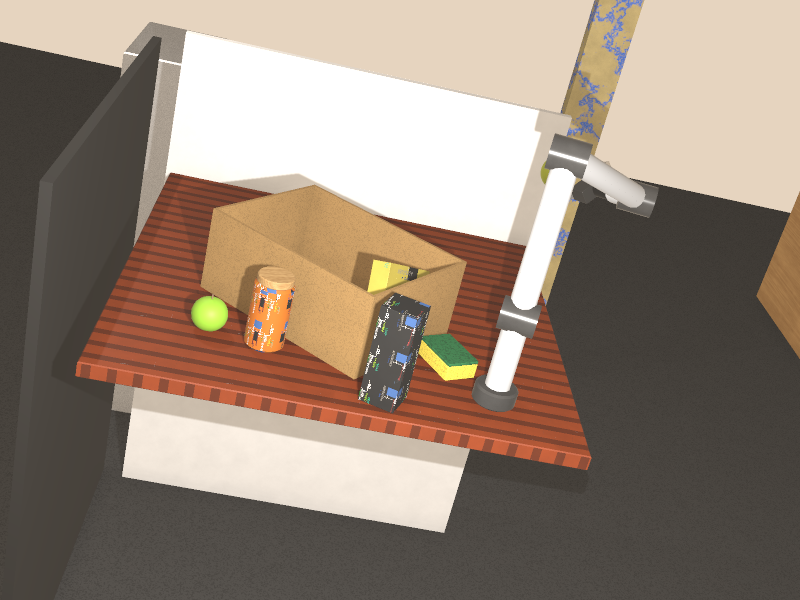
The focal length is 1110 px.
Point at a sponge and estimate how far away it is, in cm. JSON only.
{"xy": [447, 357], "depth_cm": 208.4}
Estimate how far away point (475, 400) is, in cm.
202.9
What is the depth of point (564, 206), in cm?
190.7
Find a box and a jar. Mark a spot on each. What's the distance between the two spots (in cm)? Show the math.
Box: at (393, 352), depth ≈ 189.1 cm
Jar: at (270, 309), depth ≈ 197.3 cm
Difference across the image ≈ 23.1 cm
Depth difference = 197.3 - 189.1 = 8.2 cm
Total distance = √(difference across the image² + depth difference²) = √(23.1² + 8.2²) = 24.5 cm
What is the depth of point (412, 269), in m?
2.108
